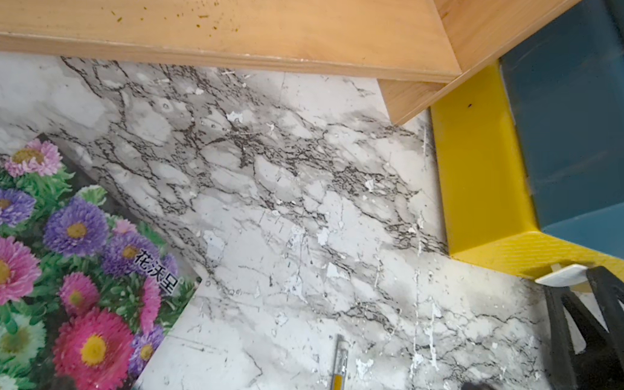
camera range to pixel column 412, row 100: 34.9 cm.
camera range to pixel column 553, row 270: 35.0 cm.
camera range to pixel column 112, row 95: 23.6 cm.
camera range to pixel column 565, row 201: 27.9 cm.
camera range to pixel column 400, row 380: 28.7 cm.
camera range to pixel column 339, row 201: 30.7 cm.
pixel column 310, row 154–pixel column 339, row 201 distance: 3.9 cm.
